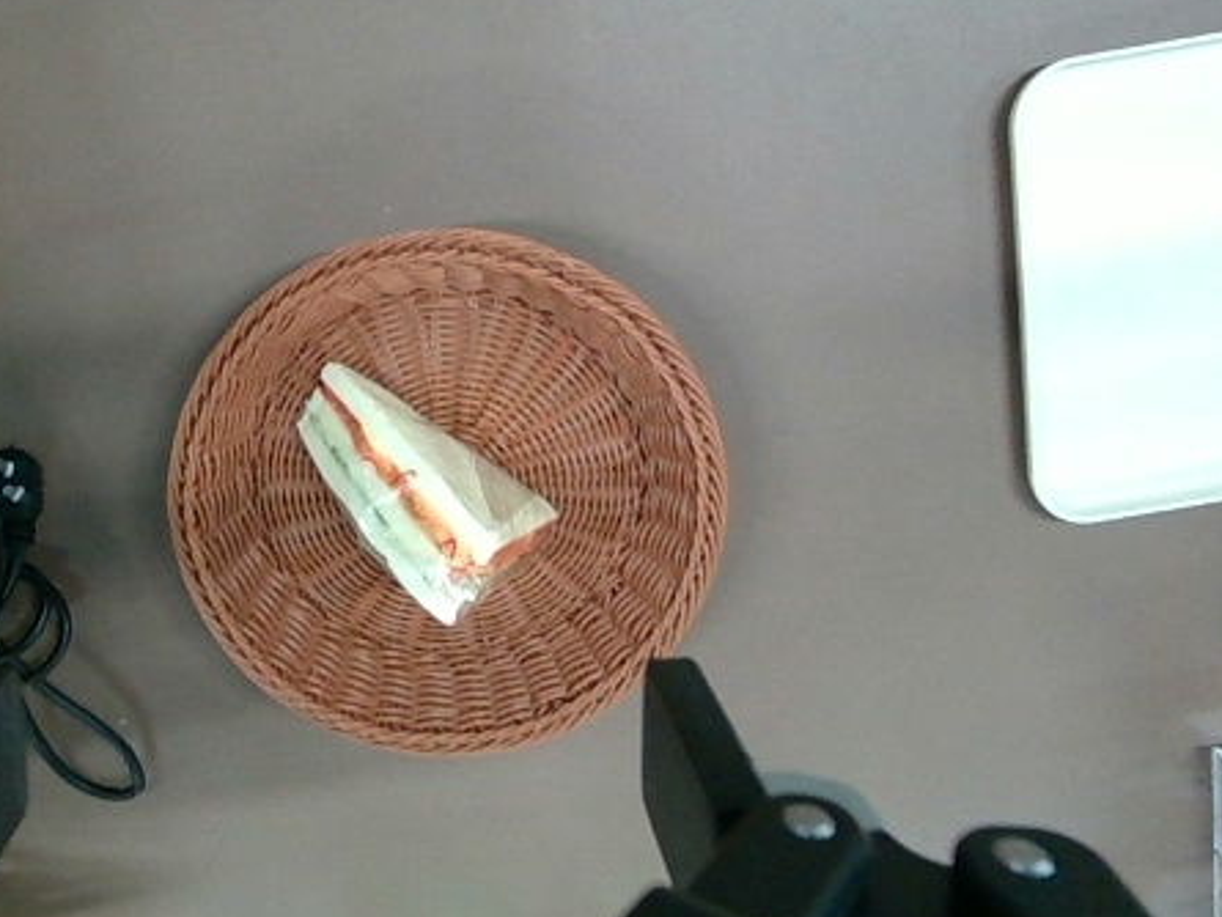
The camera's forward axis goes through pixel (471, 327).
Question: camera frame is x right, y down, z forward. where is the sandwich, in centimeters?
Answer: (-2.3, 7.8, 50.9)

